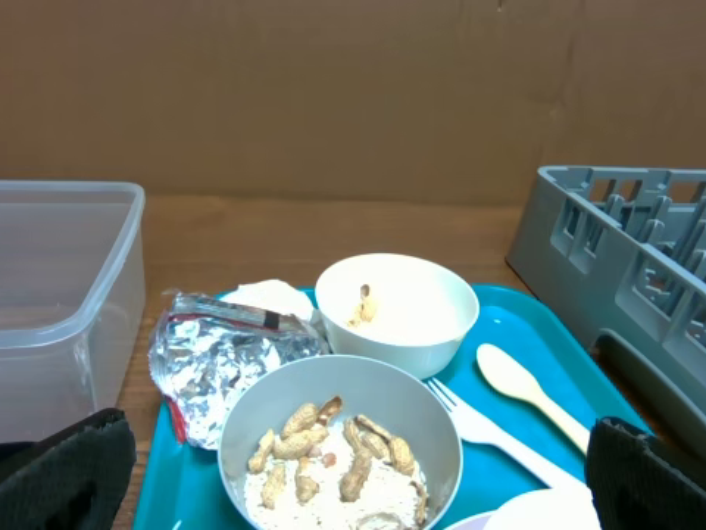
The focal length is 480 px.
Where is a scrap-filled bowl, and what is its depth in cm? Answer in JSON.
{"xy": [381, 395], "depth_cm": 28.5}
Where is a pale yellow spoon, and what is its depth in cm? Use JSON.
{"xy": [505, 374], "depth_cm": 34.0}
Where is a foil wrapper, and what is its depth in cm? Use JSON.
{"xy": [221, 343], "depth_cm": 29.0}
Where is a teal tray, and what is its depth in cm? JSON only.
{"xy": [186, 499], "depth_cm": 25.0}
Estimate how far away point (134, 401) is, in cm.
30.7
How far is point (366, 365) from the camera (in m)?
0.285
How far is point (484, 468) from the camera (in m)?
0.284
